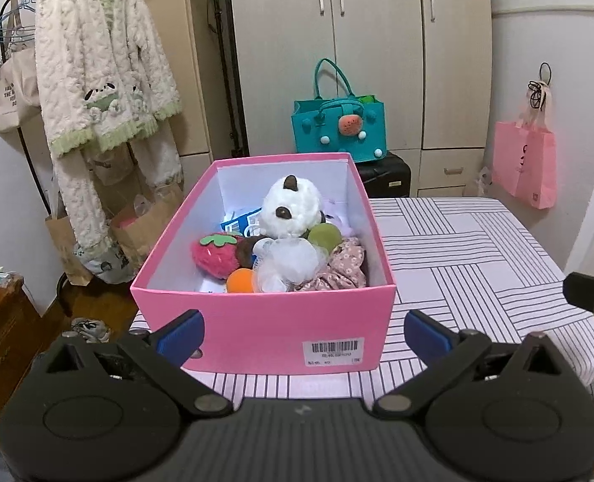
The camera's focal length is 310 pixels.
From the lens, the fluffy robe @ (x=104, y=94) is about 0.697 metres away.
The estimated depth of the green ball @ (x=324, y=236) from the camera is 0.364 metres.
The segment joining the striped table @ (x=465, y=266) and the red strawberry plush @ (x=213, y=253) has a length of 0.327 metres.
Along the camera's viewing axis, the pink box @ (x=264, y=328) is 0.232 metres out.
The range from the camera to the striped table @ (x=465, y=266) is 0.380 metres.
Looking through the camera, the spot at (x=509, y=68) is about 0.908 metres away.
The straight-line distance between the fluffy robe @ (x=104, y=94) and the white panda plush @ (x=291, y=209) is 0.750 metres.
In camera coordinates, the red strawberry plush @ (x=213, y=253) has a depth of 0.356 metres.
